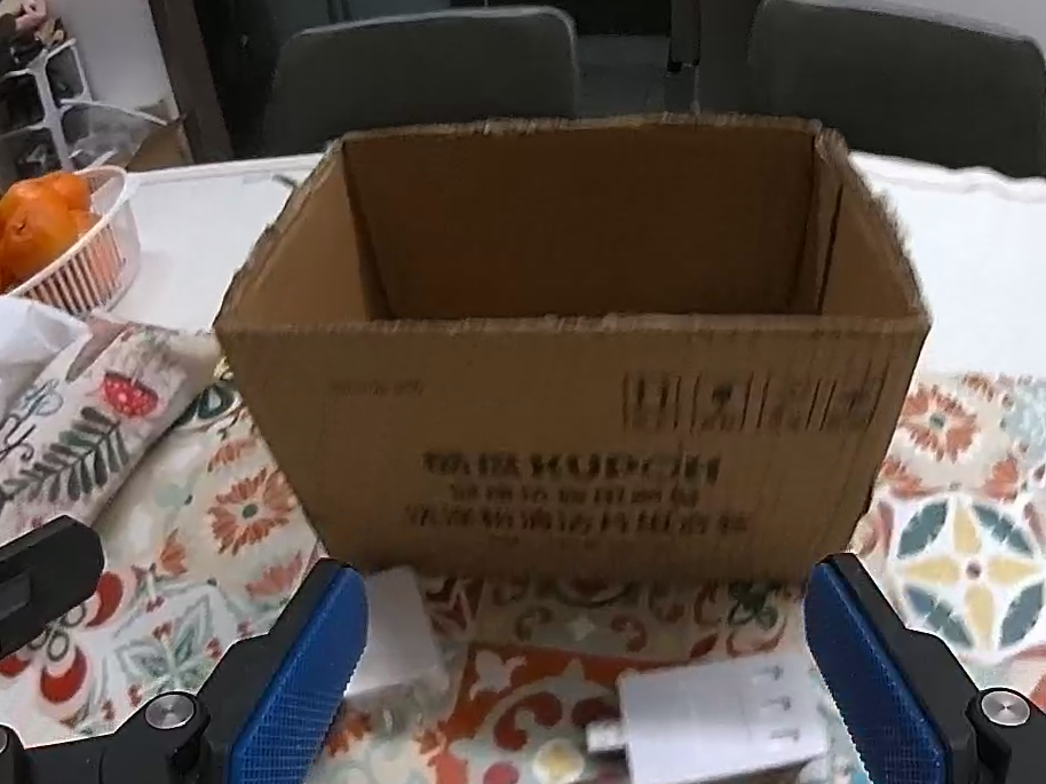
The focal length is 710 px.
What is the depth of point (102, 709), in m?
0.253
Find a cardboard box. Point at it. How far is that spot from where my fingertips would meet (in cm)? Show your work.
Where the fingertips would meet: pixel (588, 574), depth ~ 12.9 cm
Cardboard box: pixel (619, 348), depth ~ 20.3 cm
Forward = object depth - fingertip depth = 20.3 - 12.9 = 7.4 cm
Right of the fingertips ~ 1.0 cm
Down from the fingertips ~ -4.6 cm
Total distance = sqrt(forward**2 + right**2 + down**2) = sqrt(7.4**2 + 1.0**2 + (-4.6)**2) = 8.8 cm
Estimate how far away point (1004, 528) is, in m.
0.305
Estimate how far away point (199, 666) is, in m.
0.275
